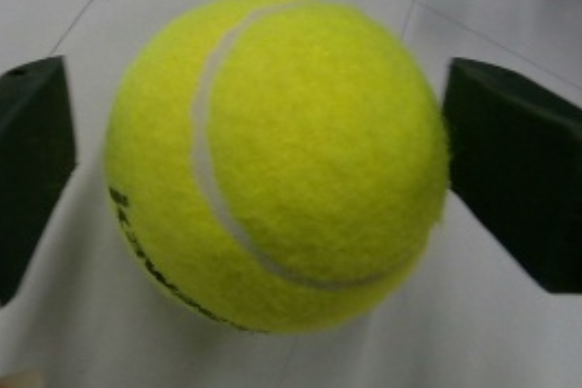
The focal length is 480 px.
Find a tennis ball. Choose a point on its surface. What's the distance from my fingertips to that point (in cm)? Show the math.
Where the fingertips would meet: at (245, 107), depth ≈ 10.8 cm
Tennis ball: at (276, 162), depth ≈ 6.3 cm
Forward = object depth − fingertip depth = 6.3 − 10.8 = -4.5 cm
Right of the fingertips ≈ 0.2 cm
Down from the fingertips ≈ 0.9 cm
Distance = √(forward² + right² + down²) = √((-4.5)² + 0.2² + 0.9²) = 4.6 cm
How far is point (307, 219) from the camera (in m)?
0.063
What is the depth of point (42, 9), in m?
0.138
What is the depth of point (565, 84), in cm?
17.1
